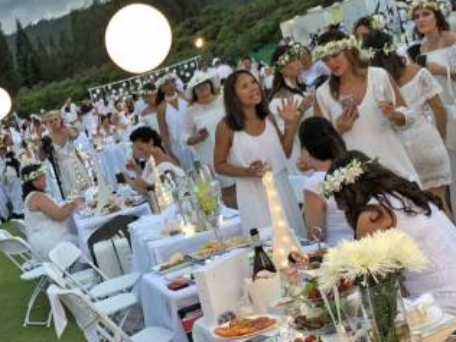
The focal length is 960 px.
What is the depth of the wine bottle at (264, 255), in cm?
453.9
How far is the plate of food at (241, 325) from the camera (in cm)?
401.6
